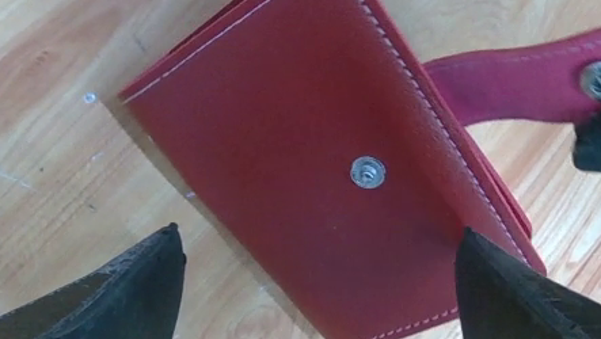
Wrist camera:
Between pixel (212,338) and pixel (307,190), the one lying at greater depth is pixel (212,338).
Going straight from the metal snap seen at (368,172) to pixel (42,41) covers 95 millimetres.
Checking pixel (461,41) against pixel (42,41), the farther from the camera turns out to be pixel (461,41).
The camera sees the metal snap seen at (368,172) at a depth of 149 millimetres.
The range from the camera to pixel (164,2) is 174 millimetres.
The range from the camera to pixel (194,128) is 159 millimetres.
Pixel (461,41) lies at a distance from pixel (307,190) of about 97 millimetres.
